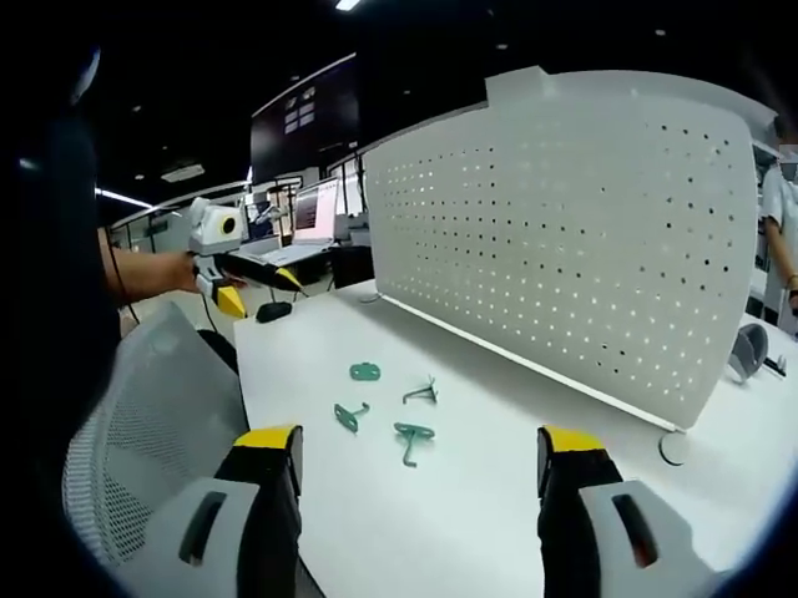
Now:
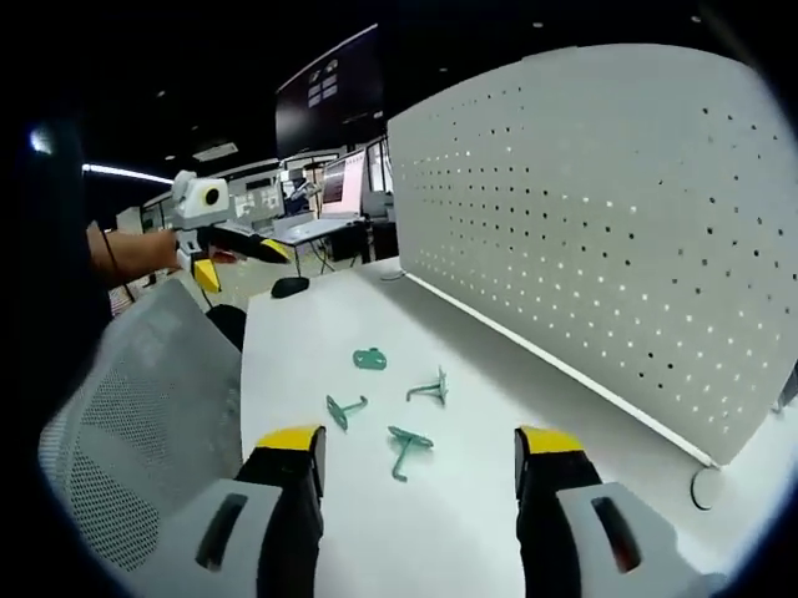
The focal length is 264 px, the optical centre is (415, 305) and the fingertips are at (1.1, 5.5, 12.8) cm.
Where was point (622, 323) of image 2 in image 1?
[578, 323]
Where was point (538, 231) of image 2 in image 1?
[504, 253]
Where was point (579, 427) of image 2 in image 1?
[552, 413]
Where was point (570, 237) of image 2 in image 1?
[534, 257]
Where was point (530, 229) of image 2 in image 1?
[497, 252]
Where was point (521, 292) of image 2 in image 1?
[491, 306]
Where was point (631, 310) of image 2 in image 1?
[584, 312]
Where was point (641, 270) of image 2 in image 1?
[595, 281]
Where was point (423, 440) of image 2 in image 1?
[426, 432]
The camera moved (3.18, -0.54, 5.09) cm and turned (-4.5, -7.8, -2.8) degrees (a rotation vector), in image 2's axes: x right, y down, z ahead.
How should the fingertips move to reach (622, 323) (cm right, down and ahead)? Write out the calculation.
Match in image 1: (578, 323)
Lens distortion: too large to triangulate
Estimated depth ≈ 20.1 cm
Right of the camera ≈ 20.5 cm
Down from the camera ≈ 1.8 cm
Offset = (right, down, depth) - fingertips = (20.5, 1.8, 20.1) - (1.1, 5.5, 12.8) = (19.4, -3.7, 7.3) cm
Between the fingers? no
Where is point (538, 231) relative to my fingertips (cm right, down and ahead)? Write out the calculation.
Match in image 1: (504, 253)
Lens distortion: too large to triangulate
Estimated depth ≈ 27.1 cm
Right of the camera ≈ 14.1 cm
Down from the camera ≈ -8.5 cm
Offset = (right, down, depth) - fingertips = (14.1, -8.5, 27.1) - (1.1, 5.5, 12.8) = (13.0, -14.0, 14.3) cm
Between the fingers? no
